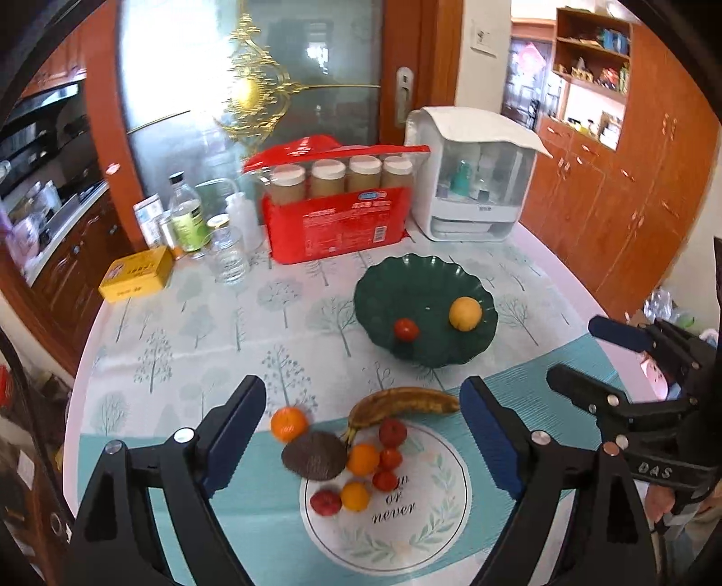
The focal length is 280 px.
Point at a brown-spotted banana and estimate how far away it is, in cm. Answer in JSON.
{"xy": [402, 404], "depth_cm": 32.0}
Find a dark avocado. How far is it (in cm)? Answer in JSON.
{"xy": [314, 455], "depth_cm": 25.2}
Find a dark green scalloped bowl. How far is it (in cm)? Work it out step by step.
Position in the image: (384, 289)
Edge pixels: (355, 286), (495, 334)
Apparent size = sqrt((495 - 355)**2 + (334 - 286)**2) = 148 px
Actual size ~ 24.2 cm
Depth = focal length * actual size / apparent size = 280 * 24.2 / 148 = 45.8 cm
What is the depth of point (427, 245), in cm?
59.7
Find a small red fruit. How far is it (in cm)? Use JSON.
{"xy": [406, 329], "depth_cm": 40.0}
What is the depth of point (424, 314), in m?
0.449
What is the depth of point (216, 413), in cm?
8.5
